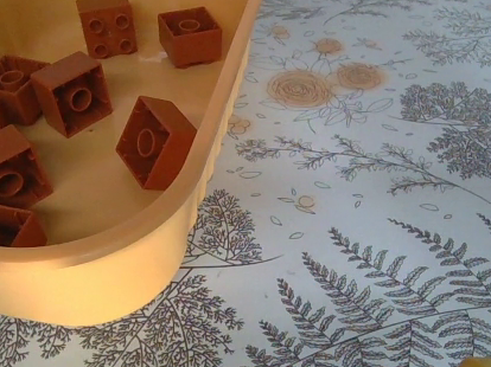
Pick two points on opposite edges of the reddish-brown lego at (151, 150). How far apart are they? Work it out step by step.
True size ~ 4.0 cm
Edge pixels: (138, 181), (172, 103)
Size in pixels = sqrt((172 - 138)**2 + (181 - 103)**2) = 85 px
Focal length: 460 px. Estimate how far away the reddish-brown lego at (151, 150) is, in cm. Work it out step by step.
Distance = focal length * true size / size in pixels = 460 * 4.0 / 85 = 21.6 cm
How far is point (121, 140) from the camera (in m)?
0.224
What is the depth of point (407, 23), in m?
0.339
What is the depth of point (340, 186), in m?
0.231
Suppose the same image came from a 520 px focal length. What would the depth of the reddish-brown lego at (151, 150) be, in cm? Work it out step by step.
Distance = focal length * true size / size in pixels = 520 * 4.0 / 85 = 24.5 cm
